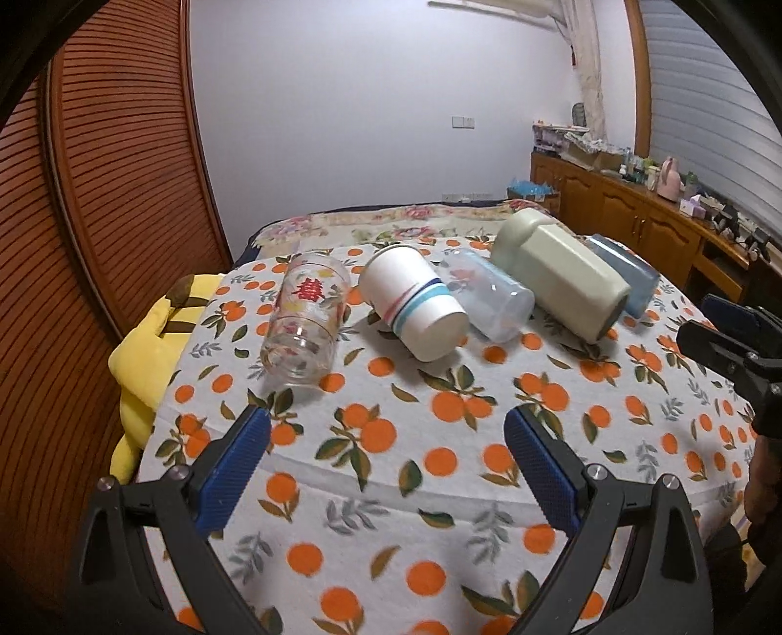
Depth estimate for the yellow plush, please. Round it.
About 0.34 m
What would you say the width of the white paper cup is? Round it.
About 0.05 m
How long is the white paper cup at its longest point? Round it.
About 0.10 m
Using depth, how far is the white paper cup at pixel column 405, row 292 from the yellow plush at pixel column 142, row 365? Round it.
About 0.42 m
